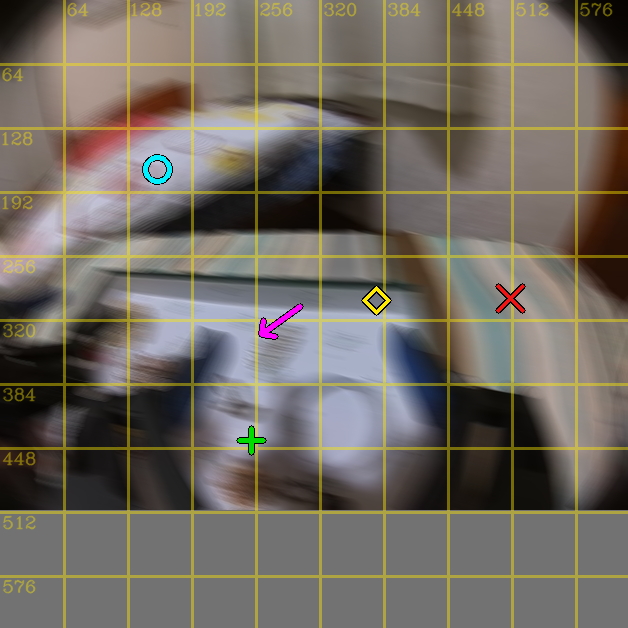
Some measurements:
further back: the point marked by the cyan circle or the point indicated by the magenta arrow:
The point marked by the cyan circle.
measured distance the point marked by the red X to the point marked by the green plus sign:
26.5 cm.
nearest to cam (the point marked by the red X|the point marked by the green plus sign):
The point marked by the green plus sign.
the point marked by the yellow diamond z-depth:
17.7 cm.
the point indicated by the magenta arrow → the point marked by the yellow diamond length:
9.3 cm.
